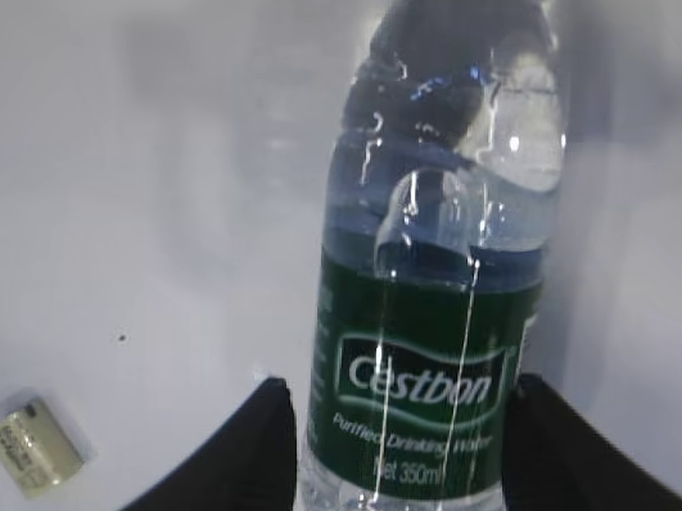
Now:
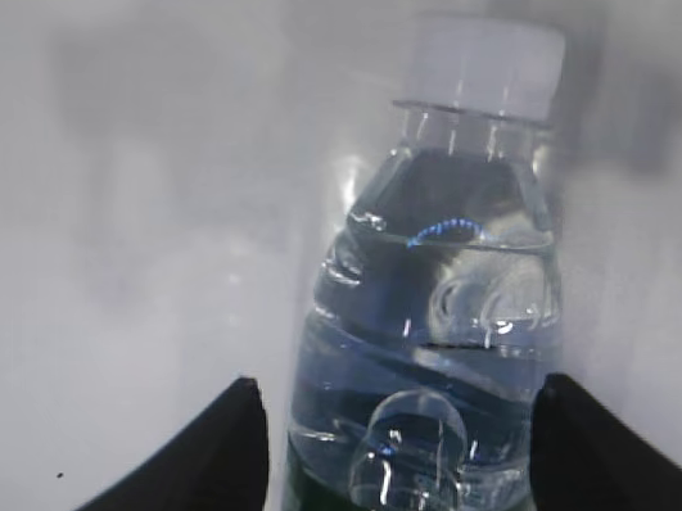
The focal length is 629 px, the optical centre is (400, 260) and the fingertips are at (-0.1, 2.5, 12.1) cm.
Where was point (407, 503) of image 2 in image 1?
[424, 275]
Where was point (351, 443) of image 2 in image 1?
[374, 221]
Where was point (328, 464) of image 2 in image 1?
[354, 249]
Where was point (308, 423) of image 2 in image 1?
[337, 216]
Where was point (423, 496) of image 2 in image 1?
[438, 268]
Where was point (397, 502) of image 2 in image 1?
[415, 274]
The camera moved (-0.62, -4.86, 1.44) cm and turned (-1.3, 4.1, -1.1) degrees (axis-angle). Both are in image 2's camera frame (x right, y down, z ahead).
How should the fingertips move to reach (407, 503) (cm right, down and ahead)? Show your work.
In image 1: (424, 275)
Lens distortion: small
With the camera's turn undone = (424, 275) rotated by (1.3, -4.1, 1.1) degrees = (379, 261)
Shift in y = 261 − 503 = -242 px
Pixels from centre = 261 − 260 = 1 px
Depth = (focal length × move down − pixels from centre × move ahead) ÷ shift = (629 × (-4.86) − 1 × 1.44) ÷ (-242) = (-3056.94 − 1.44) ÷ (-242) = -3058.38 ÷ (-242) = 12.6 cm
Right of the camera = (x − centre x) × depth ÷ focal length = (407 − 400) × 12.6 ÷ 629 = 0.1 cm
Down from the camera = (y − centre y) × depth ÷ focal length = (503 − 260) × 12.6 ÷ 629 = 4.9 cm
Offset = (right, down, depth) − fingertips = (0.1, 4.9, 12.6) − (-0.1, 2.5, 12.1) = (0.2, 2.4, 0.5) cm
Between the fingers? no
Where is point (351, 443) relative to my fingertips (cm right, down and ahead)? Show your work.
In image 1: (374, 221)
Lens distortion: small
With the camera's turn undone = (374, 221) rotated by (1.3, -4.1, 1.1) degrees = (330, 205)
Shift in y = 205 − 443 = -238 px
Pixels from centre = 205 − 260 = -55 px
Depth = (focal length × move down − pixels from centre × move ahead) ÷ shift = (629 × (-4.86) − (-55) × 1.44) ÷ (-238) = (-3056.94 − (-79.2)) ÷ (-238) = -2977.74 ÷ (-238) = 12.5 cm
Right of the camera = (x − centre x) × depth ÷ focal length = (351 − 400) × 12.5 ÷ 629 = -1.0 cm
Down from the camera = (y − centre y) × depth ÷ focal length = (443 − 260) × 12.5 ÷ 629 = 3.6 cm
Offset = (right, down, depth) − fingertips = (-1.0, 3.6, 12.5) − (-0.1, 2.5, 12.1) = (-0.9, 1.1, 0.4) cm
Between the fingers? maybe
